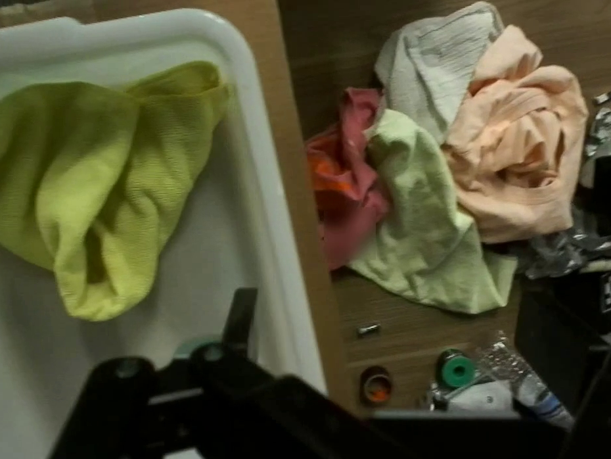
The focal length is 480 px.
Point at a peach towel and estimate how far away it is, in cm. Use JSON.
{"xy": [524, 131], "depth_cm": 59.7}
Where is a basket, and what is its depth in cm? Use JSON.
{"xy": [272, 171], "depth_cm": 30.0}
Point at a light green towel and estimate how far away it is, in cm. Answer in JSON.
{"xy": [422, 210], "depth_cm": 62.1}
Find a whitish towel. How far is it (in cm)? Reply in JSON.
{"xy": [435, 72], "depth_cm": 59.5}
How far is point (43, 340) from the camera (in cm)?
39.9
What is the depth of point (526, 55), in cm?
61.5
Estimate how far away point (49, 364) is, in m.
0.403
